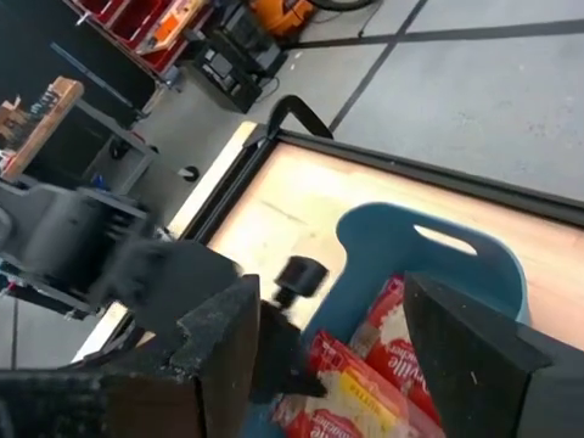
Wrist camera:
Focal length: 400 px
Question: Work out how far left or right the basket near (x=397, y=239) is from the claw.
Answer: 3.6 in right, more or less.

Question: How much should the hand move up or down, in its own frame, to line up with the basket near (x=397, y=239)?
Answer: It's 3.8 in down in the gripper's frame.

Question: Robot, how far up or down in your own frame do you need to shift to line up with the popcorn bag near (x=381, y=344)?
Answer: Shift 7.8 in down to line up.

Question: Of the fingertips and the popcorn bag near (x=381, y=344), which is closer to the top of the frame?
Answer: The fingertips are closer to the top edge than the popcorn bag near (x=381, y=344).

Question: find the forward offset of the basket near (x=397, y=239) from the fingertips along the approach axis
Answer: I'd say 10.3 in.

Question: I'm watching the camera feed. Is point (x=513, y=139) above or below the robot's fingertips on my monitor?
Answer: Point (x=513, y=139) appears above the robot's fingertips in the 2D image.

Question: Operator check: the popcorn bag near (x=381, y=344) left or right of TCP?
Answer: For the popcorn bag near (x=381, y=344), it's right.

